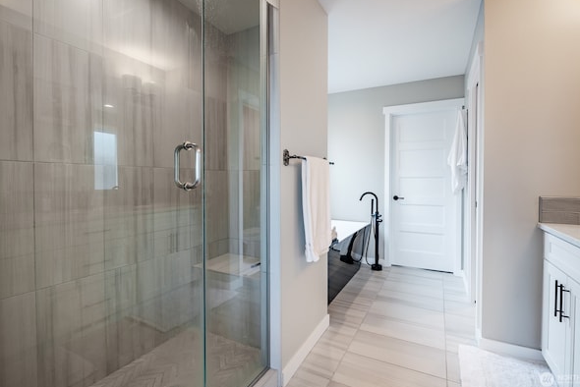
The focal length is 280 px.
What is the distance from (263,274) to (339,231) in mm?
1719

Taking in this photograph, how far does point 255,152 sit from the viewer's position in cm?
167

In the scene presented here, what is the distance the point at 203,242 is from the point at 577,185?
233 cm

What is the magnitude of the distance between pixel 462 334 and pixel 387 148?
2.35 metres

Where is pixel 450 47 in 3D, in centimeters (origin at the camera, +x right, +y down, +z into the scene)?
(159, -144, 272)

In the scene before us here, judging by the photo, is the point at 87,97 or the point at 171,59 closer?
the point at 87,97

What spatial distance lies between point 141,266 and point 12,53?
1.15 meters

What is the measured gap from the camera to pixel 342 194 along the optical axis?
4.18 metres

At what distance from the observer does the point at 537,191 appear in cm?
179

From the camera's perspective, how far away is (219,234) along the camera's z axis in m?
1.69

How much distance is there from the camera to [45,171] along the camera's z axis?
50.8 inches

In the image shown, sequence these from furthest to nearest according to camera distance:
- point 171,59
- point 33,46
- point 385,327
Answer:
point 385,327, point 171,59, point 33,46

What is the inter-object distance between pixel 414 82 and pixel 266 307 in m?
3.40

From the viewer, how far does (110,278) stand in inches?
61.4

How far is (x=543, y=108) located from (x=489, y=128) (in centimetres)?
31

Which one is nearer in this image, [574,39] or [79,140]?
[79,140]

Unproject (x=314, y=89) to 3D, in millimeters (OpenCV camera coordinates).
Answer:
(178, -759, 2049)

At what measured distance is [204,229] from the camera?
1.66 metres

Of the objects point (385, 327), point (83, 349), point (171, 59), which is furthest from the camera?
point (385, 327)

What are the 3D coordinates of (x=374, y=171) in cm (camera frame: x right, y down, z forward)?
(119, -31, 395)

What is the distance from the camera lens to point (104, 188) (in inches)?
59.2

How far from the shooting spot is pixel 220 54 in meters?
1.64
